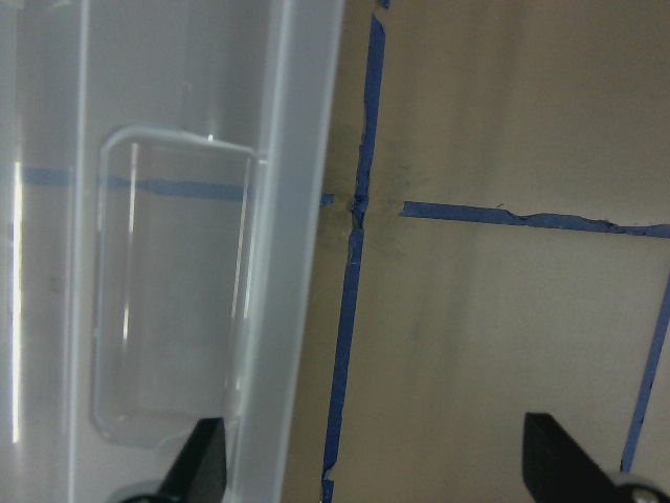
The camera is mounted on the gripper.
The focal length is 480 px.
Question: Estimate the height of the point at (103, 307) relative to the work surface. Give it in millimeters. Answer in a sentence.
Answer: Its height is 0 mm.

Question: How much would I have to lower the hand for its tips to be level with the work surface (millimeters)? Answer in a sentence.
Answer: I'd estimate 171 mm.

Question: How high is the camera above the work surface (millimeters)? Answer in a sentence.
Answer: It's 312 mm up.

